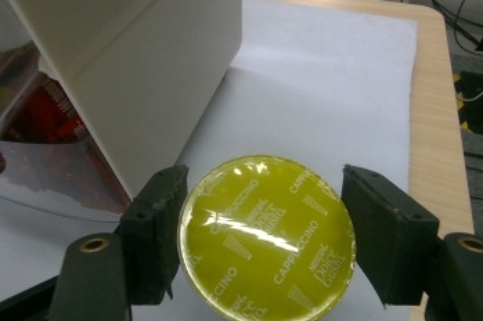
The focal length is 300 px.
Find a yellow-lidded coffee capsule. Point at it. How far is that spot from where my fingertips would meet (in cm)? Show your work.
Where the fingertips would meet: at (261, 183), depth ≈ 11.2 cm
Yellow-lidded coffee capsule: at (267, 248), depth ≈ 8.3 cm
Ahead = object depth - fingertip depth = 8.3 - 11.2 = -2.9 cm
Right of the fingertips ≈ 0.0 cm
Down from the fingertips ≈ 1.6 cm
Distance = √(ahead² + right² + down²) = √((-2.9)² + 0.0² + 1.6²) = 3.3 cm
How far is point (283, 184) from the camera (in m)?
0.090
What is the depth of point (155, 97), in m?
0.128
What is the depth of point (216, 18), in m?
0.171
